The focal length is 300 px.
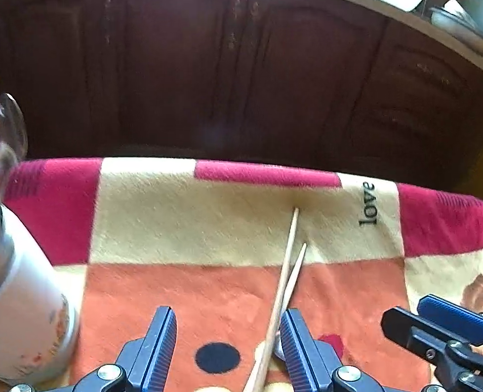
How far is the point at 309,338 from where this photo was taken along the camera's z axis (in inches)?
3.61

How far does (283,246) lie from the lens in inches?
11.83

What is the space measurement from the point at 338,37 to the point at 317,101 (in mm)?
232

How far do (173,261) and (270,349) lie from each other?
117mm

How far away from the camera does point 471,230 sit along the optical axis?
0.355 metres

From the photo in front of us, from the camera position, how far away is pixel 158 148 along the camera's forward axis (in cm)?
104.3

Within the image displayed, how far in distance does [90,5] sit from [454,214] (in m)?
0.965

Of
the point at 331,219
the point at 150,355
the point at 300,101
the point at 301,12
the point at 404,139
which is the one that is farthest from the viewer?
the point at 404,139

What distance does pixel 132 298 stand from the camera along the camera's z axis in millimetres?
239

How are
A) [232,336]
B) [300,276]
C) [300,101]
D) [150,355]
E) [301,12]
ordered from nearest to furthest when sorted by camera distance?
[150,355] < [232,336] < [300,276] < [301,12] < [300,101]

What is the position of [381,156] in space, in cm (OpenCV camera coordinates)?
(53.3, -16.6, 108.2)

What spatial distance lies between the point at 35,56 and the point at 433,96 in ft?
4.311

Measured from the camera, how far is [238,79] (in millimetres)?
883

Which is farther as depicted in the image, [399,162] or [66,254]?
[399,162]

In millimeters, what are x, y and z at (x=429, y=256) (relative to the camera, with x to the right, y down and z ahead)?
(238, 66, 325)

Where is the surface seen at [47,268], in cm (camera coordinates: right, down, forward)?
(-13.1, 4.5, 17.1)

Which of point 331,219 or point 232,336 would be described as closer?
point 232,336

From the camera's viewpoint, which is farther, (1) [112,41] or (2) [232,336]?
(1) [112,41]

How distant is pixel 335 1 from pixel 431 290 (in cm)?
77.5

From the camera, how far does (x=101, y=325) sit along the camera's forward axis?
8.50 inches

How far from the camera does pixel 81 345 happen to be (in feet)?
0.652

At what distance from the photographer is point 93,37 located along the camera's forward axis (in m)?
0.735
